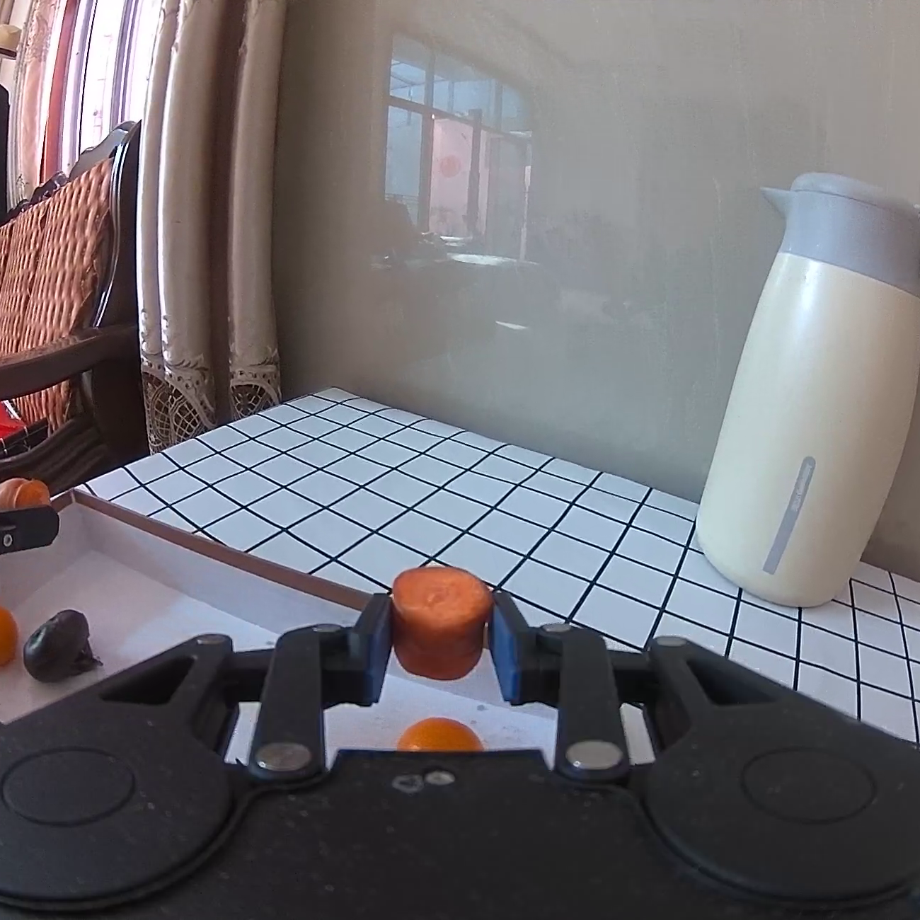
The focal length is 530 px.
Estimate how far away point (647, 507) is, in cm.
40.5
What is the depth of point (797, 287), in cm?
24.3
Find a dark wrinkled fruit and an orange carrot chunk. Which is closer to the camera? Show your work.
Dark wrinkled fruit: at (58, 645), depth ≈ 19.8 cm
Orange carrot chunk: at (444, 623), depth ≈ 13.0 cm
Comparison: 13.0 < 19.8
Answer: orange carrot chunk
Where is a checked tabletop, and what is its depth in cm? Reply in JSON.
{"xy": [454, 496], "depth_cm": 40.6}
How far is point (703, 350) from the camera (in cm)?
39.2
